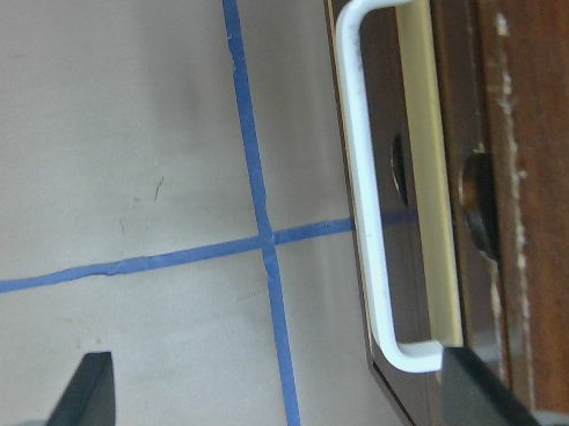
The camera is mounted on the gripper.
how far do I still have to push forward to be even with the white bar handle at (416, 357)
Roughly 7.4 cm.
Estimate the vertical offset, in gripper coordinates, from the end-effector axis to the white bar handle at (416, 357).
3.4 cm down.
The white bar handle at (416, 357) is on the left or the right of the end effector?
Right.
